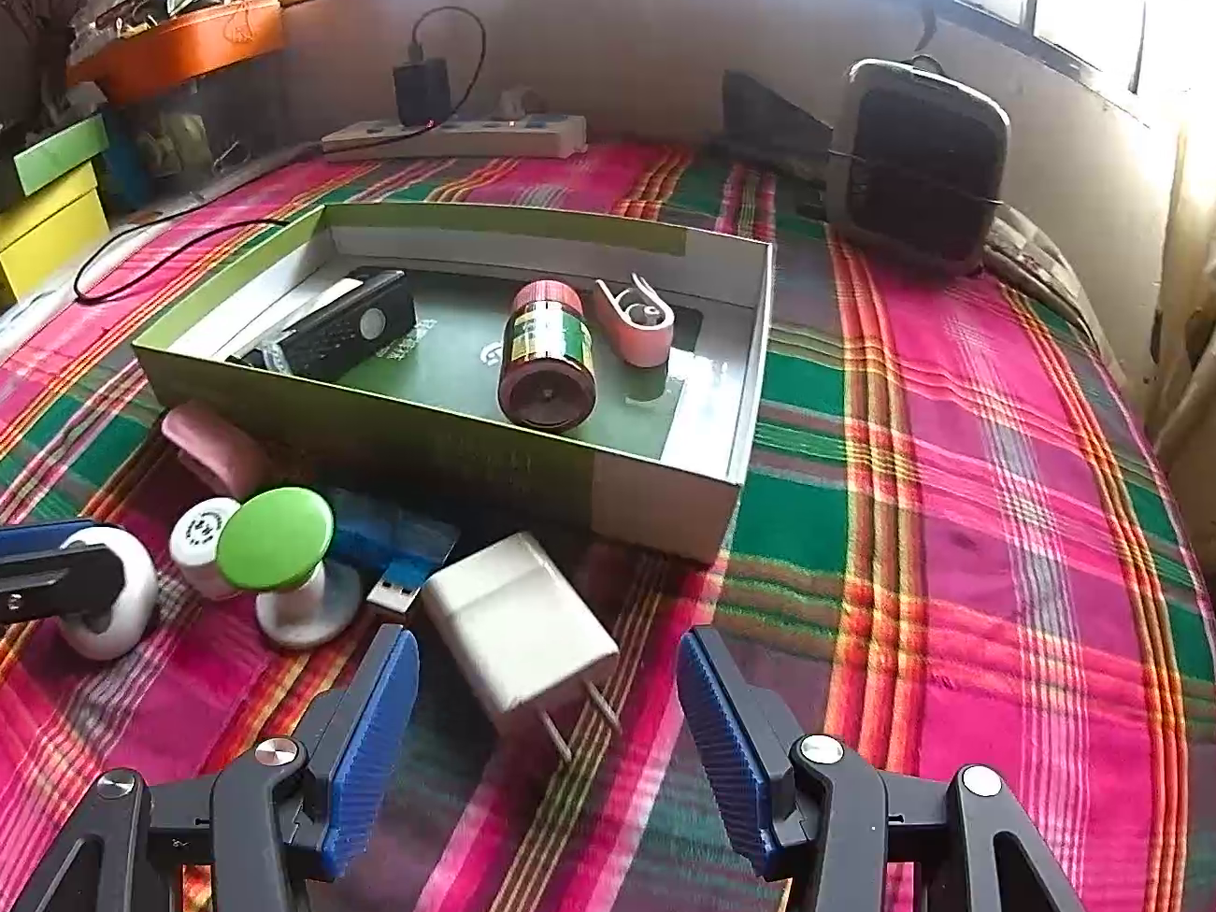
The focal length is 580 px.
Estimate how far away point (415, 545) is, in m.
0.153
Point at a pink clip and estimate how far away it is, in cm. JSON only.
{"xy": [640, 320], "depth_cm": 22.4}
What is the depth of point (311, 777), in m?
0.070
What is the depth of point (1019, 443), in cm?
19.0
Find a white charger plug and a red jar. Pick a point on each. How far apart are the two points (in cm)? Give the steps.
White charger plug: pixel (519, 628), depth ~ 12.8 cm
Red jar: pixel (547, 352), depth ~ 17.4 cm
Offset in the image plane ~ 7.4 cm
Depth offset = 17.4 - 12.8 = 4.6 cm
Distance = sqrt(offset in the image plane**2 + depth offset**2) = sqrt(7.4**2 + 4.6**2) = 8.7 cm
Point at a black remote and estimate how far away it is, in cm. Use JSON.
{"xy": [350, 320], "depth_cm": 21.6}
